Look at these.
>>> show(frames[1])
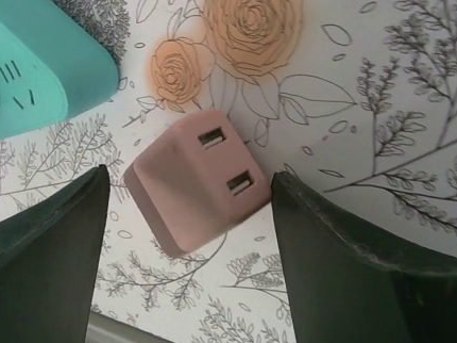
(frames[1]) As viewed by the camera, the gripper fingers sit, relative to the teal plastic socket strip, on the right.
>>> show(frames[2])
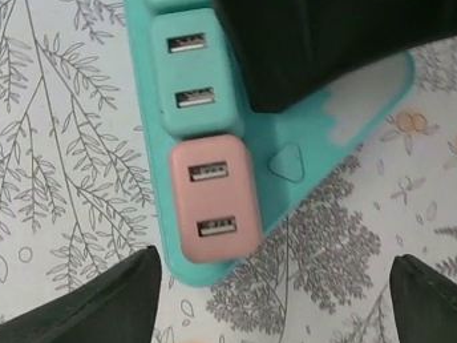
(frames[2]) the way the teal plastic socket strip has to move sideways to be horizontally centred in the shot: left.
